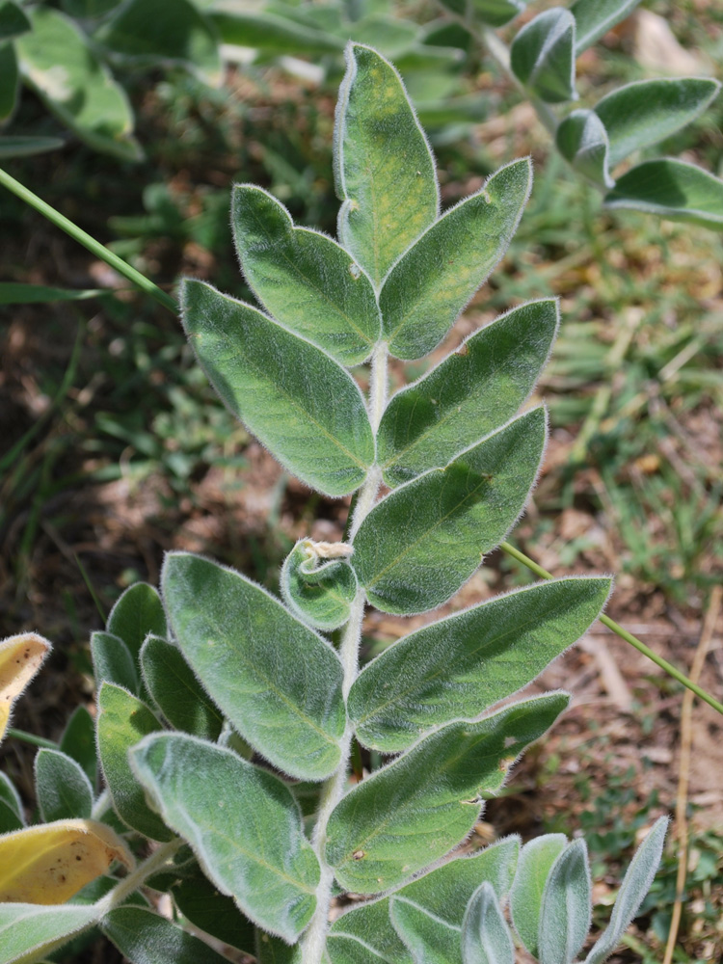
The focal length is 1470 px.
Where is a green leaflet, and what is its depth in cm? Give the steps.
Location: (469, 661)
Edge pixels: (354, 723), (610, 582)
Span in the image = √((610 - 354)² + (723 - 582)²) = 292 px
True span ≈ 4.4 cm
Depth = focal length · true span / span in the image = 1470 · 4.4 / 292 = 22.2 cm
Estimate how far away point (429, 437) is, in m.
0.238
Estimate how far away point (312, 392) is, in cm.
23.5
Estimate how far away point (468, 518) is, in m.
0.224
